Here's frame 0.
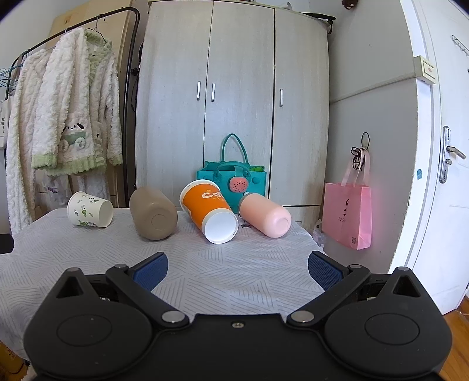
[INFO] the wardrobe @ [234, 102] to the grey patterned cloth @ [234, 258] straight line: 0.92 m
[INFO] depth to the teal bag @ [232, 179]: 0.90 m
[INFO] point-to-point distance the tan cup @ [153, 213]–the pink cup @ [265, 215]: 0.19 m
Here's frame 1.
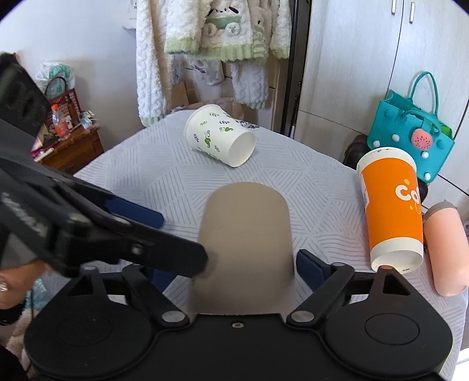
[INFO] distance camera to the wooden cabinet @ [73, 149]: 0.76 m
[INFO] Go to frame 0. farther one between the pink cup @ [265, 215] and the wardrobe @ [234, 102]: The wardrobe
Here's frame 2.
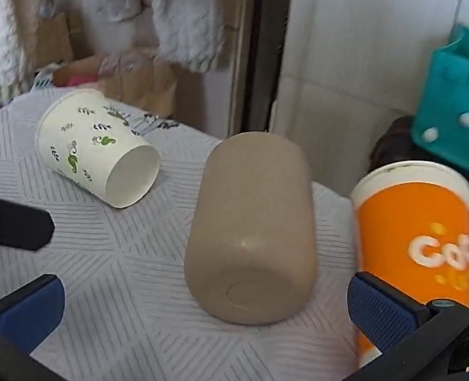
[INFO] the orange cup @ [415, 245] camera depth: 0.23 m
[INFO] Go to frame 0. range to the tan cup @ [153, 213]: 0.33 m
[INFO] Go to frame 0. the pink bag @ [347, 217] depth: 0.87 m
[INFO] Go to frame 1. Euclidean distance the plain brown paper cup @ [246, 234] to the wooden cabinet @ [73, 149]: 1.02 m
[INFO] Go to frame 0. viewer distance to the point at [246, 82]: 1.00 m
